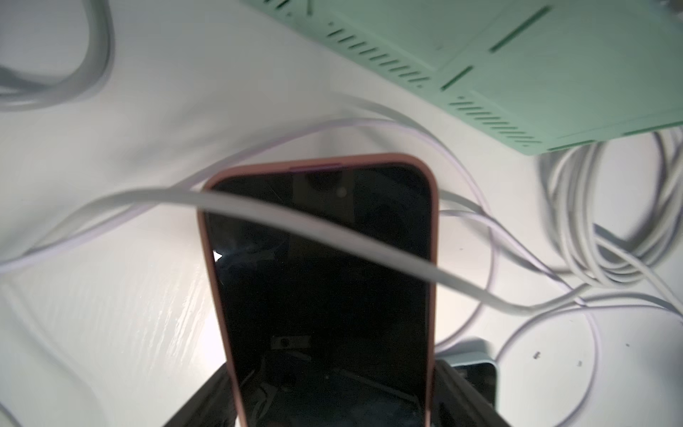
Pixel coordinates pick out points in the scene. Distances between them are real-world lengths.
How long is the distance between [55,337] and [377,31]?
23.1cm

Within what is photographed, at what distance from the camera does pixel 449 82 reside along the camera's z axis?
123 millimetres

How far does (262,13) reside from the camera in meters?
0.131

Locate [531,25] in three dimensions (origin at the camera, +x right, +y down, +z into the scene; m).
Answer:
(0.068, -0.065, 0.082)

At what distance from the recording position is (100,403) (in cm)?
14.4

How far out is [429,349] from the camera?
0.273 feet

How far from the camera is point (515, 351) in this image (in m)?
0.184

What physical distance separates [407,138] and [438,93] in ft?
0.091

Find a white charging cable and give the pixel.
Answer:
(314,228)

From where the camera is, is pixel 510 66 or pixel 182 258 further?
pixel 182 258

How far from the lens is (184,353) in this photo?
0.148 metres

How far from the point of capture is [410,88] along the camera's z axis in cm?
14.0

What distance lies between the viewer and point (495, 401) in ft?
0.576

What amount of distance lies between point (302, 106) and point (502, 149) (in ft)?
0.442

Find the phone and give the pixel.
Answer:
(321, 295)

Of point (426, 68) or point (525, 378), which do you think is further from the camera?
point (525, 378)

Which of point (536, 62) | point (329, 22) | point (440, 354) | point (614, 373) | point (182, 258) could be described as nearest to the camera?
point (536, 62)

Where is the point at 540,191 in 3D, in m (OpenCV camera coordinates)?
(0.147, -0.024, 0.170)

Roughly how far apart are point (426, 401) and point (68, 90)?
0.213 metres
